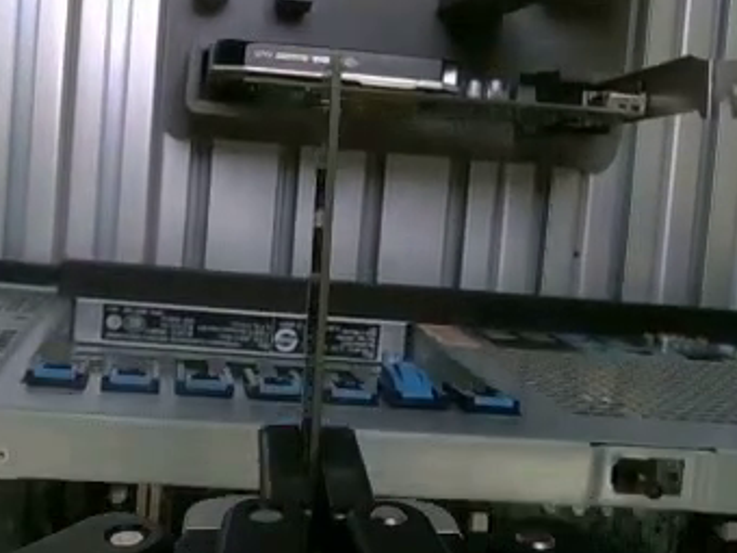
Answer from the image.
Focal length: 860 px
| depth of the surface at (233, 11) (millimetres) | 353 |
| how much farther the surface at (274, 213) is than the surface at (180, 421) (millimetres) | 167 |
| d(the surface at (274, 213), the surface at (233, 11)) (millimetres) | 90 |
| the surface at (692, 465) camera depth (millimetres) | 245 |
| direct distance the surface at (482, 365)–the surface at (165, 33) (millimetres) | 189 |
